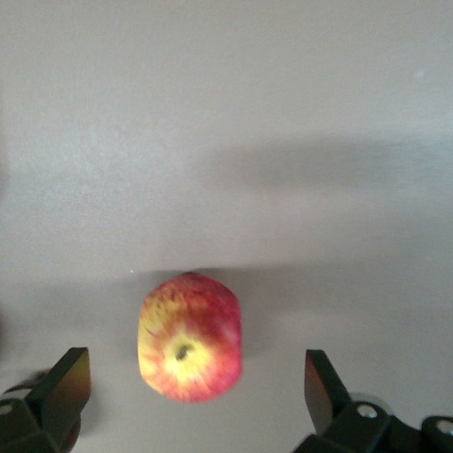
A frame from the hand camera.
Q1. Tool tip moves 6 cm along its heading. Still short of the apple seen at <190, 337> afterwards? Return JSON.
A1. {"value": false}

